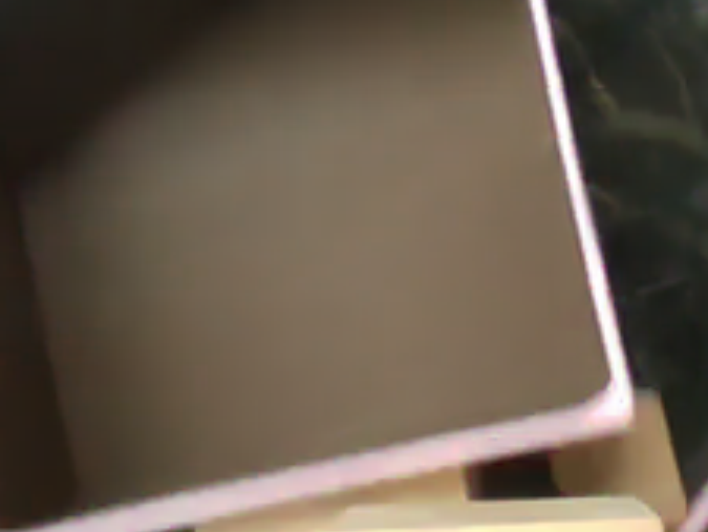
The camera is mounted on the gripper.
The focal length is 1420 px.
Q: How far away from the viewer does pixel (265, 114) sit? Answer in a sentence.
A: In camera coordinates, pixel (265, 114) has a depth of 36.9 centimeters.
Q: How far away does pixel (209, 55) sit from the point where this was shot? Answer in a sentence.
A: Measured from the camera, pixel (209, 55) is 37.1 centimeters away.
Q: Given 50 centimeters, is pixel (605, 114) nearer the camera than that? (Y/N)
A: Y
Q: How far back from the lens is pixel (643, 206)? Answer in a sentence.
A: The distance between the lens and pixel (643, 206) is 35.6 centimeters.
